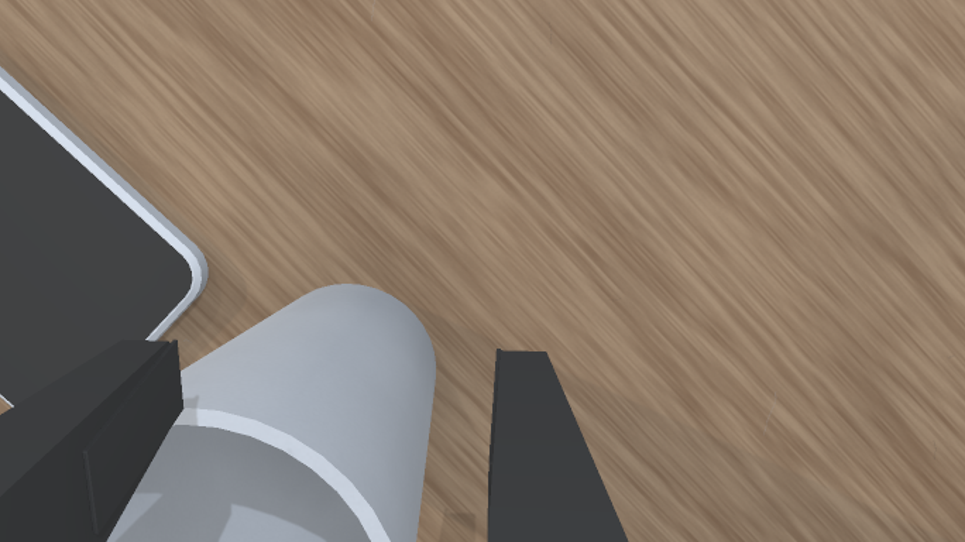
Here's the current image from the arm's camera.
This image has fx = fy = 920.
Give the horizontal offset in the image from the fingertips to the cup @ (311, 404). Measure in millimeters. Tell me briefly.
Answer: Around 12 mm left.
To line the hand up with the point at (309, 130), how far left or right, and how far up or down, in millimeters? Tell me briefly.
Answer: Roughly 34 mm left and 4 mm up.
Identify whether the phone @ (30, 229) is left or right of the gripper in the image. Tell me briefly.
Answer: Left, no doubt.
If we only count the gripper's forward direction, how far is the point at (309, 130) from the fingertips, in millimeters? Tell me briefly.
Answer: Around 134 mm to go.
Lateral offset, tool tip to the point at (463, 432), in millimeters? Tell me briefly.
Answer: Close to 8 mm right.
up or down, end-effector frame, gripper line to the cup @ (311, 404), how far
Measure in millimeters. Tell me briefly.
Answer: Target offset 22 mm down.
